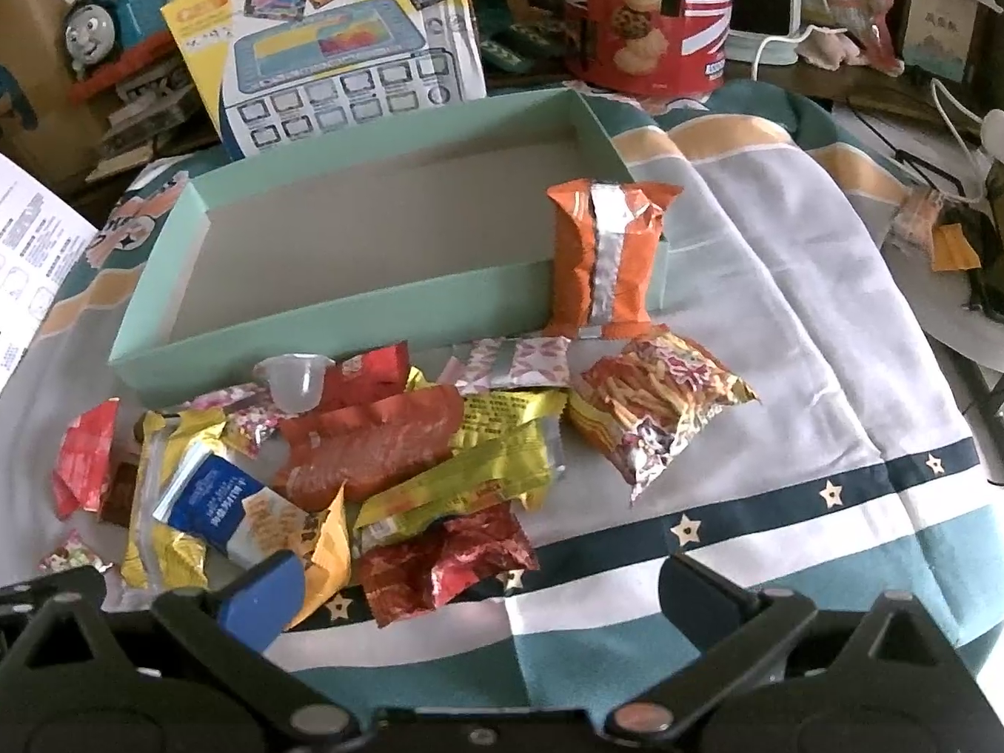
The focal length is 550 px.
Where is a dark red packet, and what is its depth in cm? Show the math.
Pixel: (444, 558)
Opposite edges: (365, 594), (524, 532)
Span in the image = √((524 − 365)² + (594 − 532)²) = 171 px
Actual span ≈ 8.0 cm
Depth = focal length × actual span / span in the image = 550 × 8.0 / 171 = 25.7 cm
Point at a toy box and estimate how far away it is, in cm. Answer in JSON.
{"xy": [340, 47], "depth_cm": 45.2}
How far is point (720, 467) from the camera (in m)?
0.276
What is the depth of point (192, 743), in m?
0.046
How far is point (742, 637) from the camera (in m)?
0.070
